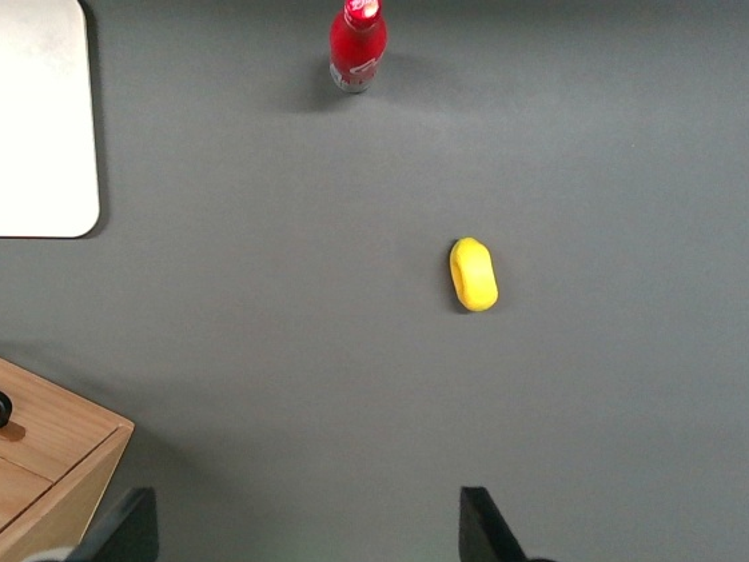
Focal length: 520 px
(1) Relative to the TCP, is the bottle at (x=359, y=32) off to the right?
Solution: Yes.
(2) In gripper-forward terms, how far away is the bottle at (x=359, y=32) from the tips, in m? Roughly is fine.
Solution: 0.31
